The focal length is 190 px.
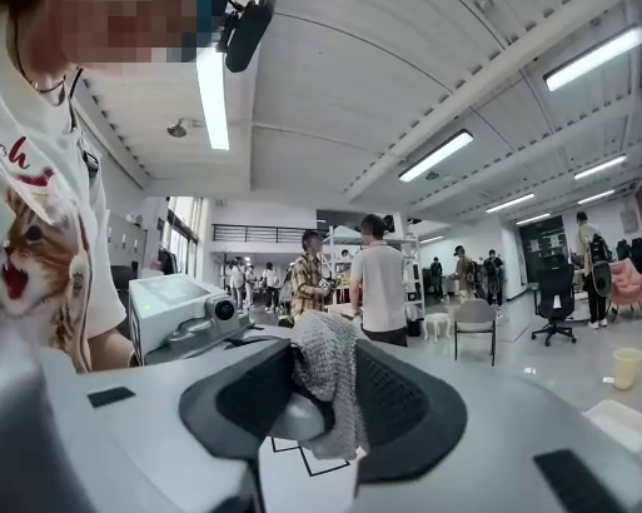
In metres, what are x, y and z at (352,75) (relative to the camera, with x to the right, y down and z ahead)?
(0.289, -1.703, 1.337)

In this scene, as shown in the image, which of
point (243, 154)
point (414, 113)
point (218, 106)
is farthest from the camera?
point (243, 154)

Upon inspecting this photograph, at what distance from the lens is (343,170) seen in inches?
119.67

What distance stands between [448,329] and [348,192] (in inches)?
126.22

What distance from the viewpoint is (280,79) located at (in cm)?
135.4

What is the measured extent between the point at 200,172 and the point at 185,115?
1.250 meters

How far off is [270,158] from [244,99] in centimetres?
124.5

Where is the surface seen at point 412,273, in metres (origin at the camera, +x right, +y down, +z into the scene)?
(1.992, 0.381, 3.874)

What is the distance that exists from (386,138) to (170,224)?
18.290 ft

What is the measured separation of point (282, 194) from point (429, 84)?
298.9 cm

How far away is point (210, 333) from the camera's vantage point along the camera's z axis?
0.143 metres

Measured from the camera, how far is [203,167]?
8.506 feet

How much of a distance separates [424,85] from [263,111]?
176.0 cm

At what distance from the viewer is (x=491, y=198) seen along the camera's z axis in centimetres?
363.3

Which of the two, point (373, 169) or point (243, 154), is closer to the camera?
point (243, 154)

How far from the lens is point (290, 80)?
1379 mm

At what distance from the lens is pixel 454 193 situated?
134.55 inches

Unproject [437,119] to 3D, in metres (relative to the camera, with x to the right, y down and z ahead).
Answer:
(1.318, -1.545, 1.628)

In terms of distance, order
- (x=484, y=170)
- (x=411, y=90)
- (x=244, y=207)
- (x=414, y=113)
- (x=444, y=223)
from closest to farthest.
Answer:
(x=411, y=90)
(x=414, y=113)
(x=484, y=170)
(x=444, y=223)
(x=244, y=207)

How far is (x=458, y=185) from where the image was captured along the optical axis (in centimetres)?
325.1

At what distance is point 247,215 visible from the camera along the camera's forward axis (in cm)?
525.4

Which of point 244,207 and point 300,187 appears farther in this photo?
point 244,207

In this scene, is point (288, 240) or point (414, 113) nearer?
point (414, 113)
